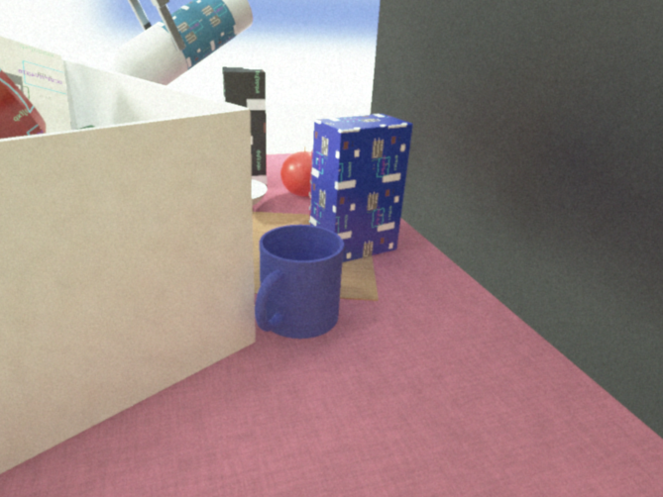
Question: How far would I have to move to get from the box at (360, 180) to the mug at (299, 282) in a straight line?
A) 18.1 centimeters
B) 8.7 centimeters
Answer: A)

Question: Identify whichever of the mug at (299, 282) and the box at (360, 180) lies farther from the camera.
A) the box
B) the mug
Answer: A)

Question: Camera distance of the point at (510, 124)?
A) 142.8 centimeters
B) 65.5 centimeters
Answer: B)

Question: From where the camera sits, does the point at (316, 280) lie nearer than the bottle at (195, 31)?
A) Yes
B) No
Answer: A)

Question: Which lies at a shorter distance from the camera: the point at (173, 26) or the point at (175, 309)?
A) the point at (175, 309)
B) the point at (173, 26)
Answer: A)

